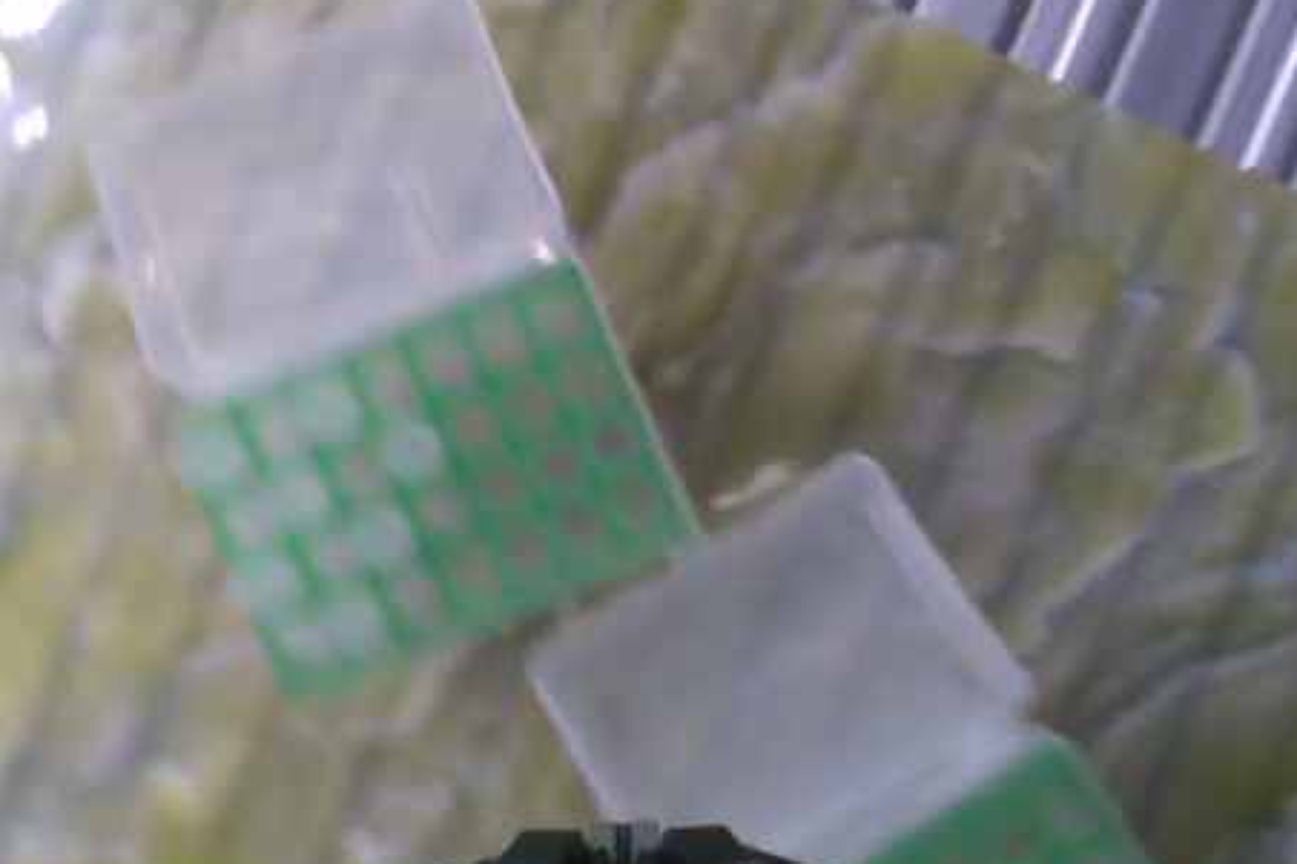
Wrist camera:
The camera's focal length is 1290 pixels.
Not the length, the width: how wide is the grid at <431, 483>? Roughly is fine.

About 12 centimeters, judging by the image.

